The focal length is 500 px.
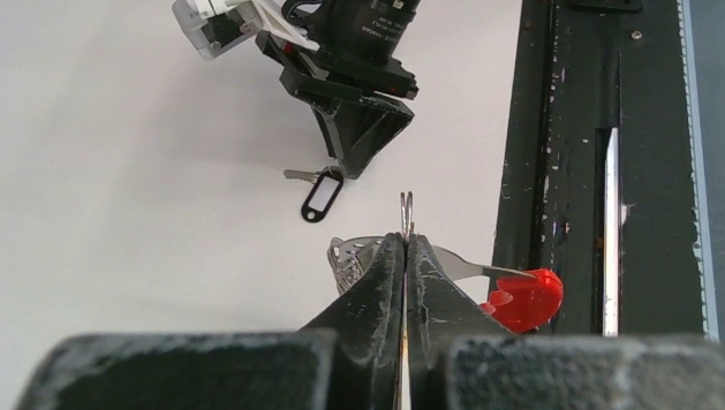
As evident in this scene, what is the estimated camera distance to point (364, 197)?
416 mm

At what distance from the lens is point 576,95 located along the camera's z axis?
0.426 meters

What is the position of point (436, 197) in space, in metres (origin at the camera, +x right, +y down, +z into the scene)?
(0.062, -0.006, 0.407)

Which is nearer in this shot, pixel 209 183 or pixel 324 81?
pixel 324 81

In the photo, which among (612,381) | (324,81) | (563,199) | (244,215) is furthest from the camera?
(244,215)

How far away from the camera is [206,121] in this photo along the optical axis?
469 mm

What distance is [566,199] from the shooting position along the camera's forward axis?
38.7cm

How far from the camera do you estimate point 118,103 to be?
49.2cm

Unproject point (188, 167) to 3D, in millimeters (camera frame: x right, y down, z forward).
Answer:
(-151, -33, 450)

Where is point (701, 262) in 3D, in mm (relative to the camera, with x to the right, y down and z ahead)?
(256, 43, 350)

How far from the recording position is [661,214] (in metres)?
0.369

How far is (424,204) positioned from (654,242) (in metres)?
0.181

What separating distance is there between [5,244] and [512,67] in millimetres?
467

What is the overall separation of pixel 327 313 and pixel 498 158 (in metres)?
0.350

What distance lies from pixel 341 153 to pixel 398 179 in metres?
0.067

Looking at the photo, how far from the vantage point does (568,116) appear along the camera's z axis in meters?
0.418

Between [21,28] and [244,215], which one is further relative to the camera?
[21,28]

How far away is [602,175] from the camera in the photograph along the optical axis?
39.1 cm

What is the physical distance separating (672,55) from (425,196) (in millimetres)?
270

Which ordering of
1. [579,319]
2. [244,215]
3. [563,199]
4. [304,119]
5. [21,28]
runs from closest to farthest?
[579,319]
[563,199]
[244,215]
[304,119]
[21,28]

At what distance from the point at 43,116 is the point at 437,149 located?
1.232 feet

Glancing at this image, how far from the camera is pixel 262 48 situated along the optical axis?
0.316 metres
